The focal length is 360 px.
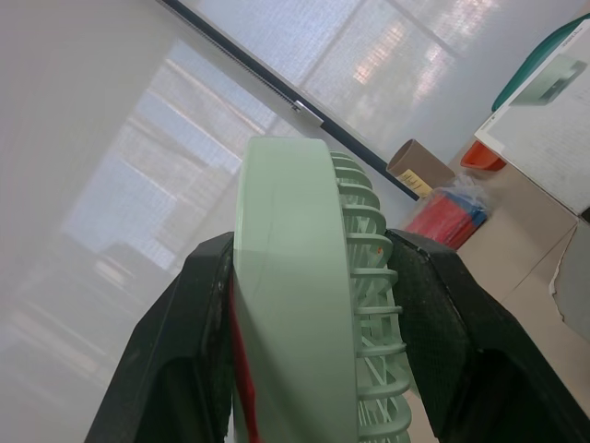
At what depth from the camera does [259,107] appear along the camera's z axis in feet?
2.738

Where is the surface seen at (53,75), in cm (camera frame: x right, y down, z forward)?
(-53.4, -32.4, 78.6)

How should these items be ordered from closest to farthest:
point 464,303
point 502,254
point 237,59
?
point 464,303 < point 502,254 < point 237,59

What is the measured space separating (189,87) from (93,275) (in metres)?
0.499

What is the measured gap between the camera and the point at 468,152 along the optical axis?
1.920 feet

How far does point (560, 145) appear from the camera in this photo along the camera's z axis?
239mm

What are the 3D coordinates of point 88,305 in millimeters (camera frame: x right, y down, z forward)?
(-502, 201, 872)

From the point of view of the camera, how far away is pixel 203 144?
0.840 m

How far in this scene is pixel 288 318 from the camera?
2.67 inches

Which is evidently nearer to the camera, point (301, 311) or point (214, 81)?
point (301, 311)

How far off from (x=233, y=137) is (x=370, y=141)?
0.334 m

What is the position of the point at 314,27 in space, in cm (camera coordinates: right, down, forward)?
(4.6, -45.8, 84.2)

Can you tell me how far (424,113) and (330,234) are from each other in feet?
2.985

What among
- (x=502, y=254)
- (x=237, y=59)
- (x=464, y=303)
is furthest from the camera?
(x=237, y=59)

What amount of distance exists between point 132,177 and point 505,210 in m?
0.755

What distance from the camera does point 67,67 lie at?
0.787m

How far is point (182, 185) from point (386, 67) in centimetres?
56.6

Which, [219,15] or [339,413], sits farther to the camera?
[219,15]

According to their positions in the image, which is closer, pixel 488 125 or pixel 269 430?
pixel 269 430

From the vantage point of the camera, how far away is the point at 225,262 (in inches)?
2.89

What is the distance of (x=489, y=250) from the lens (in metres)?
0.404

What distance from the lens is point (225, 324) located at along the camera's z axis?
0.221ft

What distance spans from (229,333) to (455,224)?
0.436 m
